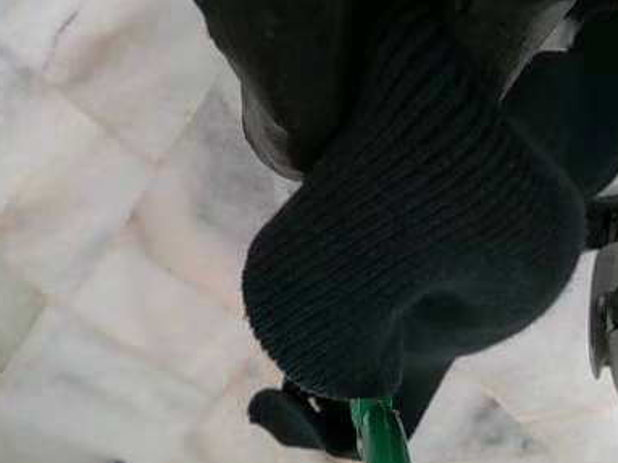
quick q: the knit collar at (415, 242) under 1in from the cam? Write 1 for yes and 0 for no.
0
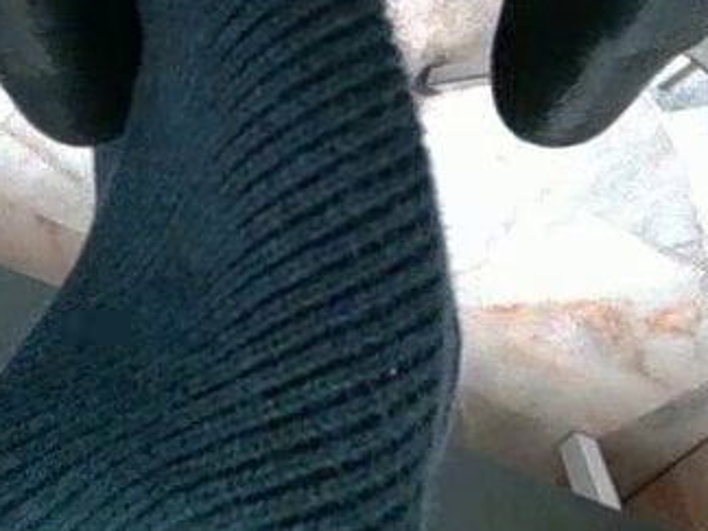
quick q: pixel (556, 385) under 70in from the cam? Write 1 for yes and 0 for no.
1
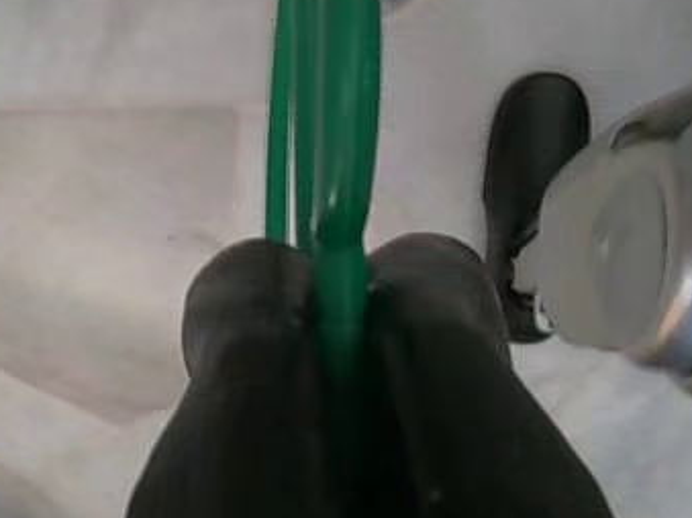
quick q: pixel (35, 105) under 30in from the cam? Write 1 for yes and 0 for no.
1
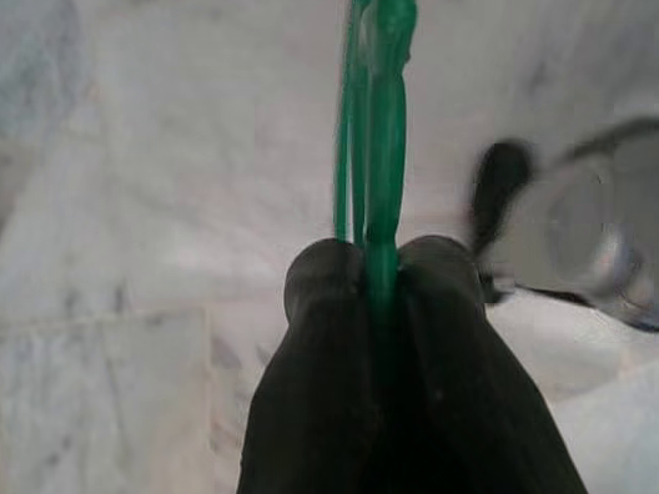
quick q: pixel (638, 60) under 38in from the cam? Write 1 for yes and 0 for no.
1
